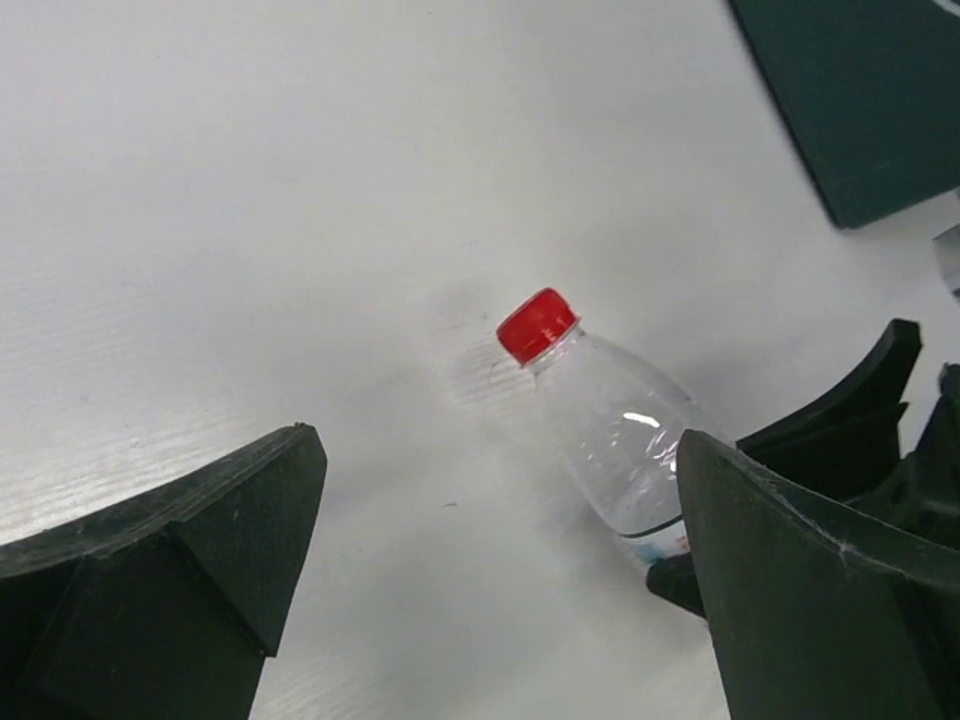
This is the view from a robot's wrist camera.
required lateral move for the red cap: Right
